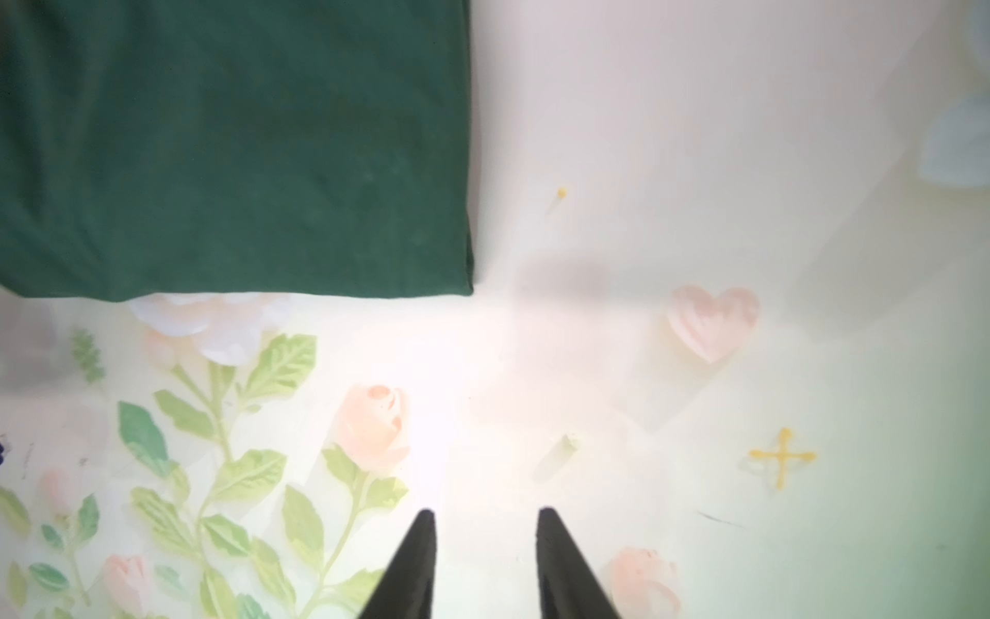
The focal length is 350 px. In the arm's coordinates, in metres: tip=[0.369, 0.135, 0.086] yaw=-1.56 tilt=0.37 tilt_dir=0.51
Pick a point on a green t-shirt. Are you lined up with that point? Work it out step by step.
Green t-shirt: at (230, 150)
Going straight down, the gripper lands at: (518, 403)
Offset right in the image ≈ -0.153 m
Offset up in the image ≈ 0.120 m
Image right, in the arm's axes = (cos(yaw), sin(yaw)) = (cos(-1.56), sin(-1.56)) = (0.011, -1.000)
Image up, in the arm's axes = (-sin(yaw), cos(yaw)) = (1.000, 0.011)
Move = offset right * image right + offset up * image up = -0.153 * (0.011, -1.000) + 0.120 * (1.000, 0.011) = (0.118, 0.154) m
Goal = tip + move = (0.369, 0.135) + (0.118, 0.154) = (0.487, 0.289) m
Distance to move = sqrt(0.118^2 + 0.154^2) = 0.194 m
Lined up (within 0.02 m)? 0.194 >= 0.02, so no
